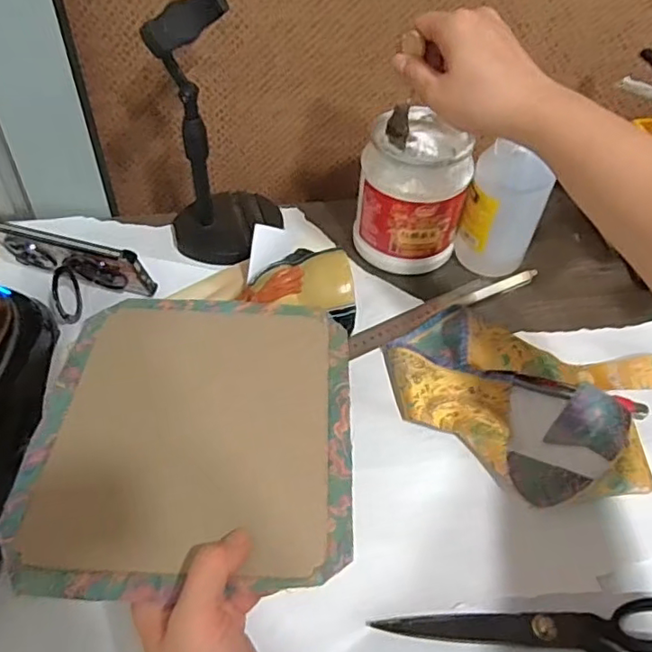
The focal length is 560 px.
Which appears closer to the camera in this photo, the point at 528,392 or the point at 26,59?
the point at 528,392

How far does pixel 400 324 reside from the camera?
0.57 m

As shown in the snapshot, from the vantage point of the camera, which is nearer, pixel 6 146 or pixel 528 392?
pixel 528 392

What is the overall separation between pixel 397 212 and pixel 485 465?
0.25 metres

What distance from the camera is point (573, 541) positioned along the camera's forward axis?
43.1cm

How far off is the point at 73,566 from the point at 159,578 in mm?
47

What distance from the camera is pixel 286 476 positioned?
0.34m

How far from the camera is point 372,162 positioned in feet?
1.81

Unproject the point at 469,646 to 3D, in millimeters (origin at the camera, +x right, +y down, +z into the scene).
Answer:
(97, 216, 381)

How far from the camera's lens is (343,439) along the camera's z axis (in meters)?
0.36

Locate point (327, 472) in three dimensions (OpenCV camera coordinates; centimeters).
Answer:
(0.1, 9.0, 34.8)

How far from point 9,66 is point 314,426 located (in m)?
0.49

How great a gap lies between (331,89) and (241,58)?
4.14 inches

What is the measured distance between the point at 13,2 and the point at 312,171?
0.35m

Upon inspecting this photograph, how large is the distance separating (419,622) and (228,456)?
184 millimetres

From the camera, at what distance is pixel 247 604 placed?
333 mm

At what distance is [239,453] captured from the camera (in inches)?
13.83

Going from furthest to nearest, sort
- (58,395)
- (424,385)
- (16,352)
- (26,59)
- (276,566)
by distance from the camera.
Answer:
(26,59)
(424,385)
(16,352)
(58,395)
(276,566)

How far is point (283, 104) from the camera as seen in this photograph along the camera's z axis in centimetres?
65.1

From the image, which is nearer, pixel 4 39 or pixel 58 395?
pixel 58 395

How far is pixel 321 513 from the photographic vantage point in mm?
328

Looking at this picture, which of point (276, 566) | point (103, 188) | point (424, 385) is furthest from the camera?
point (103, 188)

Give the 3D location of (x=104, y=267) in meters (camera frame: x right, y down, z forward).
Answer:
(-0.212, -0.056, 0.539)
